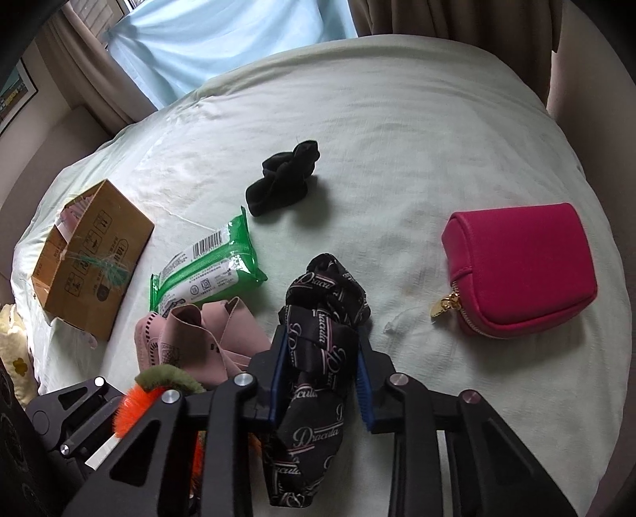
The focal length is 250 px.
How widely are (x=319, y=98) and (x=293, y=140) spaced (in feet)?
0.38

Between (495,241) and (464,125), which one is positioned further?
(464,125)

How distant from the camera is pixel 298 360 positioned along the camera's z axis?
0.10 metres

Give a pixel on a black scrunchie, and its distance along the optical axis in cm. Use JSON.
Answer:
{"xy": [284, 183], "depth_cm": 18.1}

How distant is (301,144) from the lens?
166mm

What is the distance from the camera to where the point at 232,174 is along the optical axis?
255 mm

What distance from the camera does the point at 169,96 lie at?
2.814 feet

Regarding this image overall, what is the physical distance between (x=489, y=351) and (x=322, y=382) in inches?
3.64

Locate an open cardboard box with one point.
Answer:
(87, 259)

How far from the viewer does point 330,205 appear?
0.612ft

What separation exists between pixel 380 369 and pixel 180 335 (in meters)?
0.10

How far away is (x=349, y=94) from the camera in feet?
0.91

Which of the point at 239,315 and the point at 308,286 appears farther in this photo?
the point at 239,315

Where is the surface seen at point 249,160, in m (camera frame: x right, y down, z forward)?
(-0.081, -0.131, 0.258)

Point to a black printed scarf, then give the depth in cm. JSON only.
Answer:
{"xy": [318, 358], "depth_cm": 9.6}

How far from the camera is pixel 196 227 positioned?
0.750 feet

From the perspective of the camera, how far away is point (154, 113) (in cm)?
70.5

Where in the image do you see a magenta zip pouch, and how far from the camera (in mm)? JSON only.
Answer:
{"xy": [524, 271], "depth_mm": 87}

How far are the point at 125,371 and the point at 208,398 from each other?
0.19 meters

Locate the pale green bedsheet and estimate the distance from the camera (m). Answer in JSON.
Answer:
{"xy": [397, 139], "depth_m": 0.205}

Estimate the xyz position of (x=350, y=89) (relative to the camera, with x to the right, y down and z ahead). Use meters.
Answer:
(0.047, -0.272, 0.288)

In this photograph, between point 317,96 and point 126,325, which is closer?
point 126,325
